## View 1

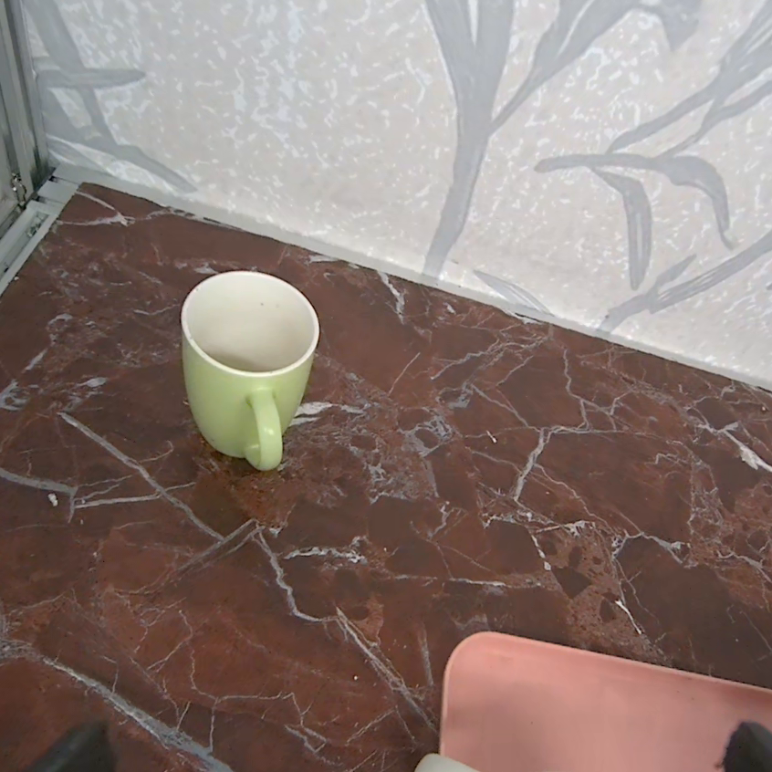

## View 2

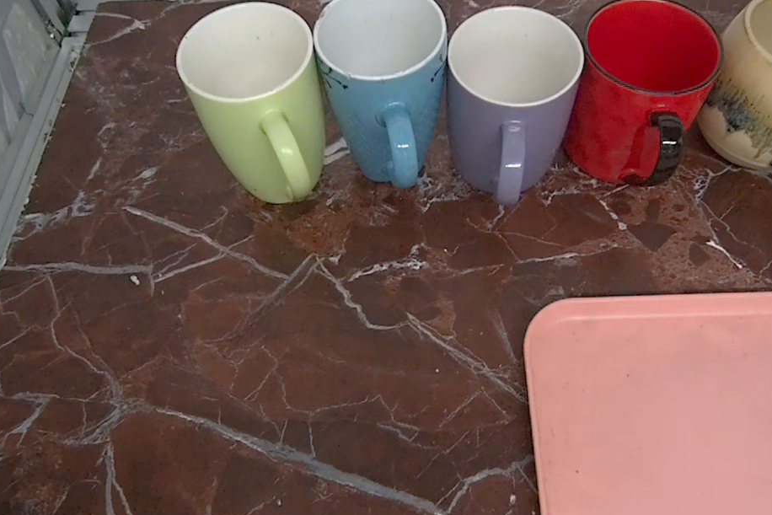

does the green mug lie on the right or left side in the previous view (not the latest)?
Left.

